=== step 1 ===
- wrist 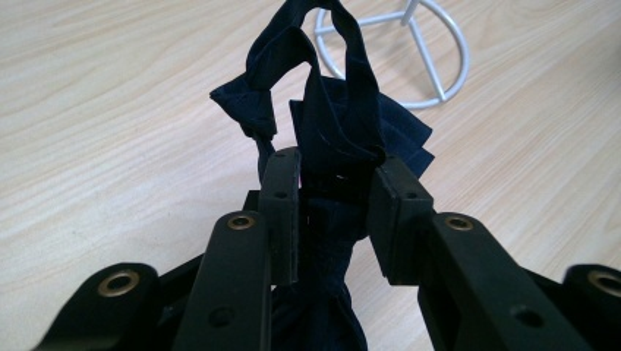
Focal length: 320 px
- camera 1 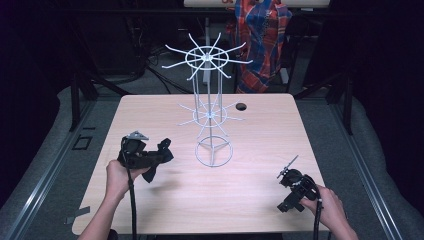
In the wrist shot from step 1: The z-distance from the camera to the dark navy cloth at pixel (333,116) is 0.100 meters.
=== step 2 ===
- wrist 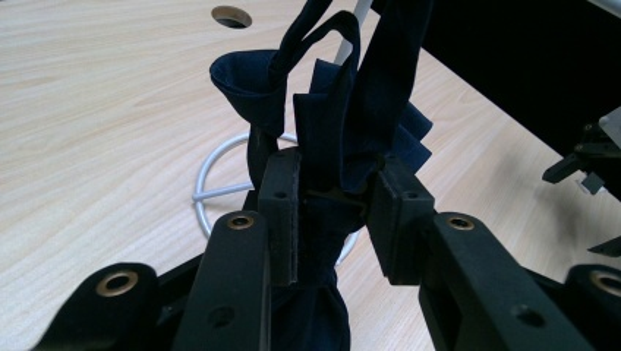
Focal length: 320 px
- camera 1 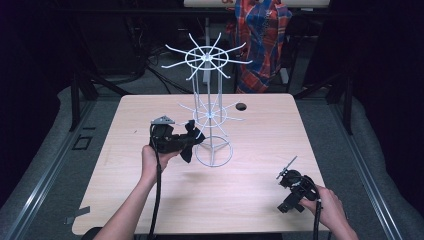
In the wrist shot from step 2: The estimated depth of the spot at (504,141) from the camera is 0.421 meters.
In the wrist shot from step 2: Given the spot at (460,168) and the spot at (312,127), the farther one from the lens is the spot at (460,168).
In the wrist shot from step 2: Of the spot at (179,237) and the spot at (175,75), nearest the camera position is the spot at (179,237).
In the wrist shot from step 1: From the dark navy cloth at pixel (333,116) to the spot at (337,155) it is 0.013 meters.
